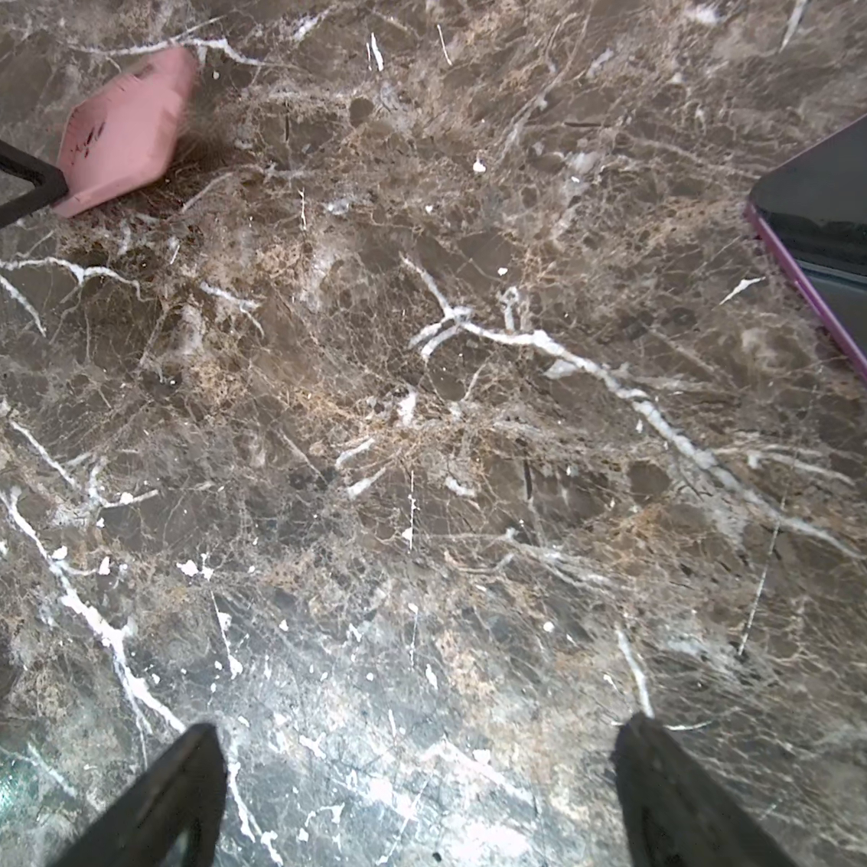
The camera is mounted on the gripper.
[request] Specify the displacement of the fingertips to the phone case located at (x=118, y=145), resolved along the gripper's left-right, up-down and forward-back axes. In metres, please.
[reply] 0.192 m to the left / 0.106 m up / 0.322 m forward
